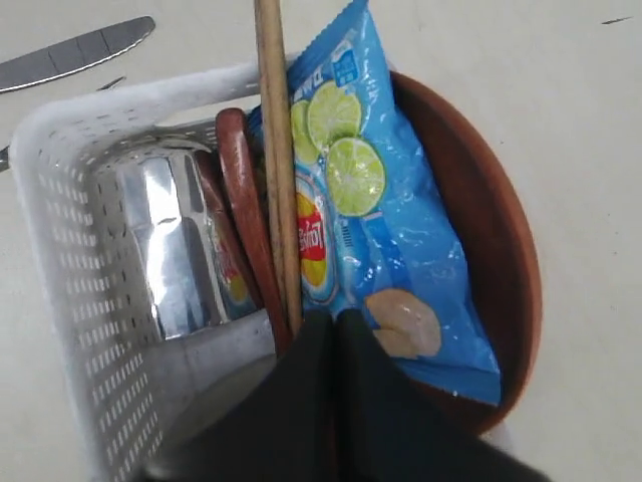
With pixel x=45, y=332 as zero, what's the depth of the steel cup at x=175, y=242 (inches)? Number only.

-1.6

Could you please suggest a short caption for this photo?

Basket of assorted tableware and snacks

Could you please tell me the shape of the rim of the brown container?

Round

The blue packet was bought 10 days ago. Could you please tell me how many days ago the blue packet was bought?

10 days

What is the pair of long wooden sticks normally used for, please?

Picking up food

